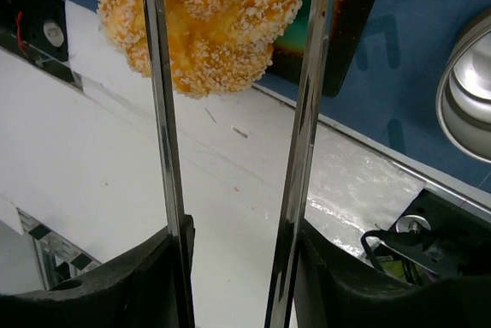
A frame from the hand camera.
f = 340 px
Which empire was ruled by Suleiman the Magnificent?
The Ottoman Empire
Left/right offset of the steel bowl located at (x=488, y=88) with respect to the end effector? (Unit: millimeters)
Close to 168 mm to the right.
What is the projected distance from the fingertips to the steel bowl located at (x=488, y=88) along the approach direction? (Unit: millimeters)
About 111 mm along the axis.
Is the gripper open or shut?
Open
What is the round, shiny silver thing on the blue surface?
A metal cup or bowl
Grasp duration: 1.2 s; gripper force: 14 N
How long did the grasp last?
The grasp lasted 1.2 s.
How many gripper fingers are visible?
Two
